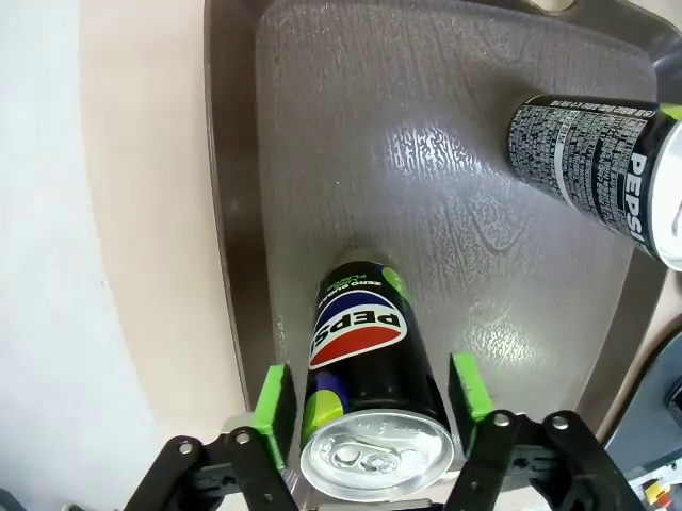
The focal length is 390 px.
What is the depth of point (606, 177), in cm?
10.2
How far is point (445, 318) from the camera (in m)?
0.231
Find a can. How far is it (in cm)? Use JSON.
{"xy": [377, 442], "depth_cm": 10.5}
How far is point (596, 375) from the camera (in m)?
0.257
